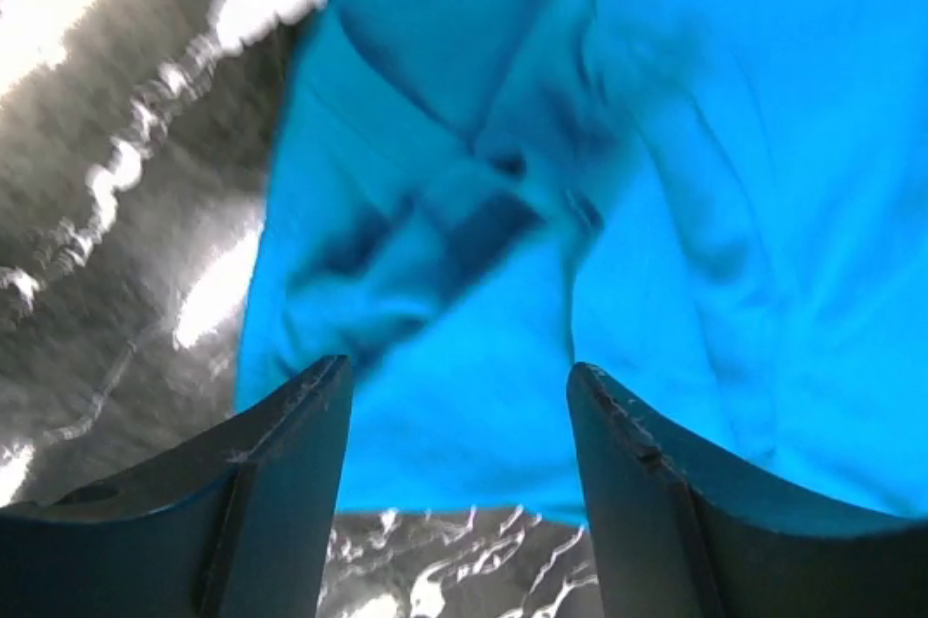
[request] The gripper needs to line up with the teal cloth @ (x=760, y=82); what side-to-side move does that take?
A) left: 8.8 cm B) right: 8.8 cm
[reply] B)
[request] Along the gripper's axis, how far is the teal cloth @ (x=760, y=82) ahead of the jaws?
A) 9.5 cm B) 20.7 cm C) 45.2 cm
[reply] A)
